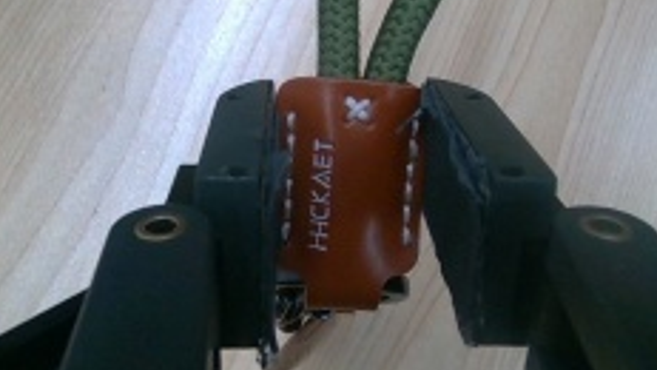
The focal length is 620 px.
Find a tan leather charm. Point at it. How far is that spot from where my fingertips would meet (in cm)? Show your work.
Where the fingertips would meet: pixel (337, 115), depth ≈ 10.8 cm
Tan leather charm: pixel (348, 120), depth ≈ 9.8 cm
Ahead = object depth − fingertip depth = 9.8 − 10.8 = -1.0 cm
Right of the fingertips ≈ 0.1 cm
Down from the fingertips ≈ 0.1 cm
Straight-line distance = √(ahead² + right² + down²) = √((-1.0)² + 0.1² + 0.1²) = 1.0 cm
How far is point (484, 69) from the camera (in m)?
0.207
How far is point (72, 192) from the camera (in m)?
0.194
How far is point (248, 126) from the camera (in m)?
0.093
